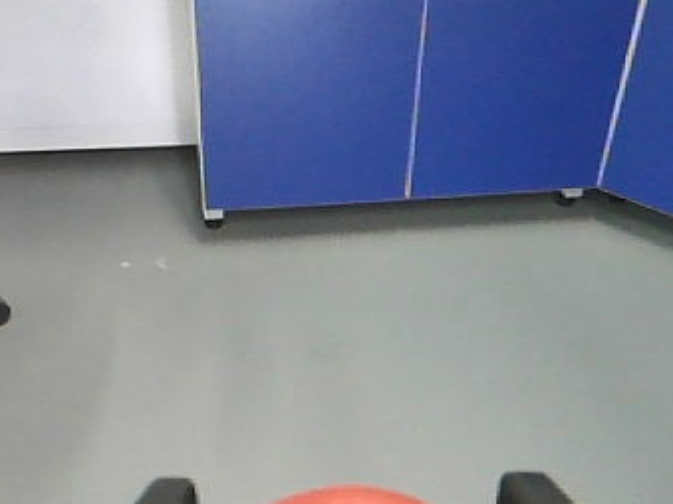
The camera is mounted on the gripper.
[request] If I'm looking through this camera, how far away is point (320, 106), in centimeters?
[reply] around 175.6 cm
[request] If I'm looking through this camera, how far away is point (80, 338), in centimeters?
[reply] around 167.9 cm
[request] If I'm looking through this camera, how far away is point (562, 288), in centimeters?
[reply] around 183.1 cm
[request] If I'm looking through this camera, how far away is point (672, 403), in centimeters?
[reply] around 159.1 cm
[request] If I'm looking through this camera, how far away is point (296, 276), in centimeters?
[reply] around 183.6 cm
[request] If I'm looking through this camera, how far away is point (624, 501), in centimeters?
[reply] around 142.1 cm
